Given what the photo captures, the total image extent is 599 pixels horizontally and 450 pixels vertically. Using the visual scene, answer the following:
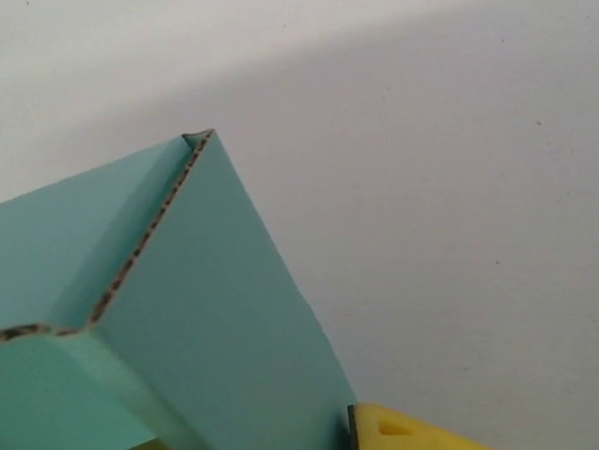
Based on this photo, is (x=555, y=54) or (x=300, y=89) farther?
(x=300, y=89)

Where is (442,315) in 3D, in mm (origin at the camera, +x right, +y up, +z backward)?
(37, -23, -124)

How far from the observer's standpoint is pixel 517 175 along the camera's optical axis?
0.12m

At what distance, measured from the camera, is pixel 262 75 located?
0.574 ft

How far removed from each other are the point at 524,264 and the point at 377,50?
78 millimetres

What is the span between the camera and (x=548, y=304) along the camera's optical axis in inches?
4.41

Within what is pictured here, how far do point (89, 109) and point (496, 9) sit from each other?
17.7cm

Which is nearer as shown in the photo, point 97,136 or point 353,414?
point 353,414

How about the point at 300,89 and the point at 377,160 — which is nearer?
the point at 377,160

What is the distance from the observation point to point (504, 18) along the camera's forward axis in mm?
132

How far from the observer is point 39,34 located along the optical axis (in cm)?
26.7

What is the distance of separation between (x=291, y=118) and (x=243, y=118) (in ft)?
0.07

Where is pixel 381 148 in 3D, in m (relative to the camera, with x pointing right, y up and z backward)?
(0.024, 0.022, -0.144)

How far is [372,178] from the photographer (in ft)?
0.47

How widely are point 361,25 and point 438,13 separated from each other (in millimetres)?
25

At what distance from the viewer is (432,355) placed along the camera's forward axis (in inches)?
4.86

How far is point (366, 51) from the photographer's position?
15.4cm
